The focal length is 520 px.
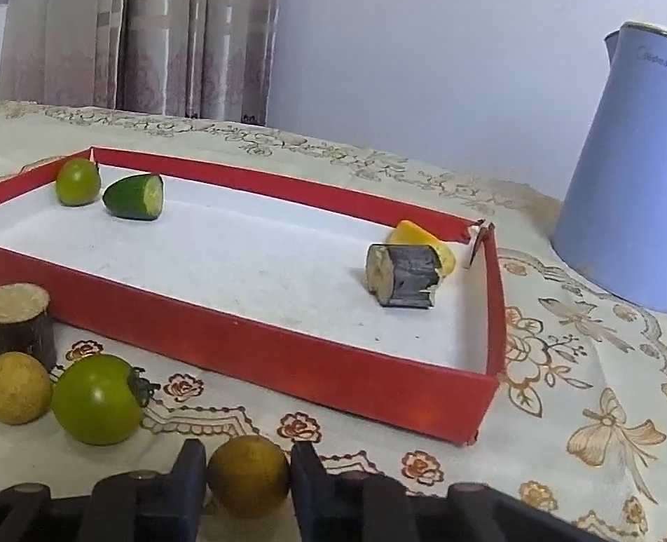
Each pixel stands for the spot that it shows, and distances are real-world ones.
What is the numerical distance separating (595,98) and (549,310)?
2.844 feet

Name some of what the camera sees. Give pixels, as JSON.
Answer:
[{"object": "yellow wedge", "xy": [416, 233]}]

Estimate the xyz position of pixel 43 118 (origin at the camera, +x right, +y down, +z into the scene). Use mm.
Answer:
(-371, -213, 593)

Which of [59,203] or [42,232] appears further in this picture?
[59,203]

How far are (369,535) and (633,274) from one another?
1.336 feet

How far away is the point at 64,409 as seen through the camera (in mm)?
163

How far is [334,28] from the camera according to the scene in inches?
48.43

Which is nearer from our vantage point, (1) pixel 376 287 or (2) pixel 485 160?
(1) pixel 376 287

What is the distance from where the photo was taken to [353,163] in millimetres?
568

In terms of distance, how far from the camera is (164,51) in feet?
3.038

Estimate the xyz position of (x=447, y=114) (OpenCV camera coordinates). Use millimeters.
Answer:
(271, -363, 1160)

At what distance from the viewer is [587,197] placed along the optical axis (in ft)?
1.382

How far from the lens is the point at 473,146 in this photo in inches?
45.40

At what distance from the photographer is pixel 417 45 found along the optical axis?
1.142 meters

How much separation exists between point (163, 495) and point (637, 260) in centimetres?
42.2

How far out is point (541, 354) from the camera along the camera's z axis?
286mm

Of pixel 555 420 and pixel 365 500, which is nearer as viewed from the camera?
pixel 365 500

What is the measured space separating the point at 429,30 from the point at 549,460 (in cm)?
111.6
